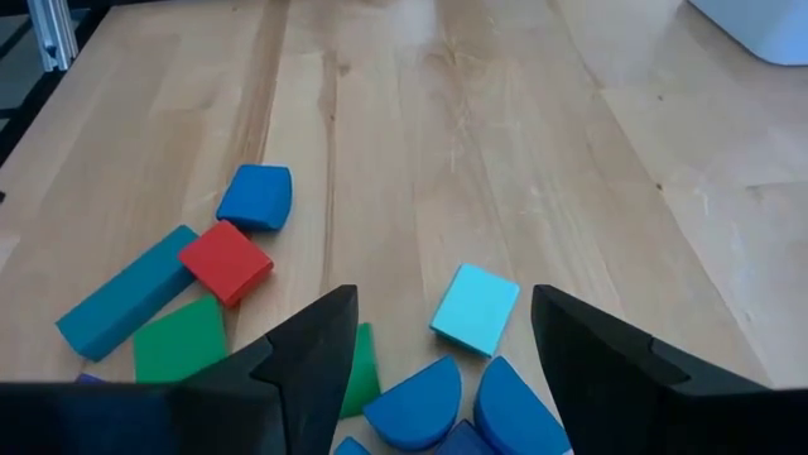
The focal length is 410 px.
> If the photo is cropped starting at the lower edge, would the blue half-round block at (410, 415) be removed before the red block at (225, 260)?
(A) yes
(B) no
A
> If every pixel's y is replaced by the image height minus y, which side of the blue half-round block at (410, 415) does the red block at (225, 260) land on, right or left?
(A) left
(B) right
A
> If the red block at (225, 260) is to end up where the blue half-round block at (410, 415) is now, must it go right or left in the camera view?
(A) left
(B) right
B
